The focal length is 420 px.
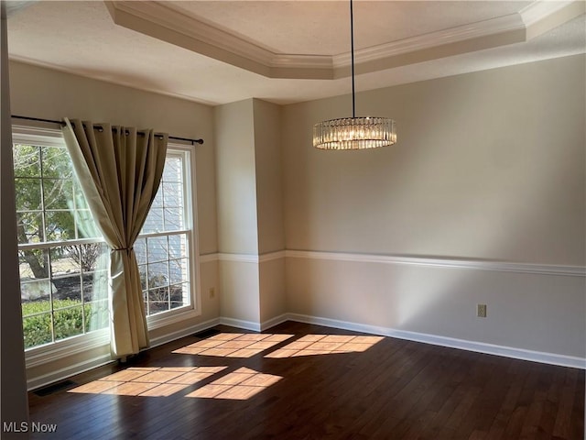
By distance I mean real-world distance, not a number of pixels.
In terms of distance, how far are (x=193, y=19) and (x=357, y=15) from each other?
3.77 feet

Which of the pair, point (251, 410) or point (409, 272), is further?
point (409, 272)

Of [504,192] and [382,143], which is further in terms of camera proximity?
[504,192]

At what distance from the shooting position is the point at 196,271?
466 centimetres

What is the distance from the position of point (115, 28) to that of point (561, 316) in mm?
3939

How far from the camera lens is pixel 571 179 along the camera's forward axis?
339cm

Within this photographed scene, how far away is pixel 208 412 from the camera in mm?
2881

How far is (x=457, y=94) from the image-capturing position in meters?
3.87

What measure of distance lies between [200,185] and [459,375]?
314cm

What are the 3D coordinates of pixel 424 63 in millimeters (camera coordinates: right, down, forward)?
(1095, -1301, 3539)

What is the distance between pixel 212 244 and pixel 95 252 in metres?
1.39

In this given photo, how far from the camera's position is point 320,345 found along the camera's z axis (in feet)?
13.6

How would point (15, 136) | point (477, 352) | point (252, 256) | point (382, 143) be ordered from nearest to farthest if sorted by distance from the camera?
1. point (382, 143)
2. point (15, 136)
3. point (477, 352)
4. point (252, 256)

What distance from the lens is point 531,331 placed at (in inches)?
141

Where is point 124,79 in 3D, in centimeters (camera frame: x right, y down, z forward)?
(-149, -124, 375)

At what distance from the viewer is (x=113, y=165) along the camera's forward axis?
3662 millimetres

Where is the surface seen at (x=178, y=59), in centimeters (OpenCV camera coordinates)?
(-89, -124, 328)

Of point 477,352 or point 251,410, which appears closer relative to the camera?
point 251,410

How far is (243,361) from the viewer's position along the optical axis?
3742mm

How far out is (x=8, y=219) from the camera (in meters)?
1.77

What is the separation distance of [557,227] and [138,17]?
11.5 feet

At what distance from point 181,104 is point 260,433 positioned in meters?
3.29

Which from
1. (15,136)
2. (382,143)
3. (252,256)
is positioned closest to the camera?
(382,143)
